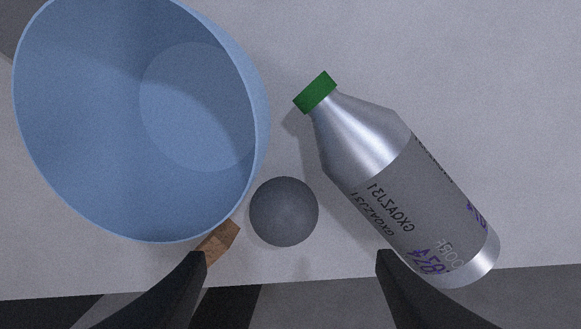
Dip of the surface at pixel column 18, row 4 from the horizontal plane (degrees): 0
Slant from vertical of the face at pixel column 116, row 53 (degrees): 16
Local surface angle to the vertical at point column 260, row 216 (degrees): 56
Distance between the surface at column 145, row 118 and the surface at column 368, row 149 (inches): 8
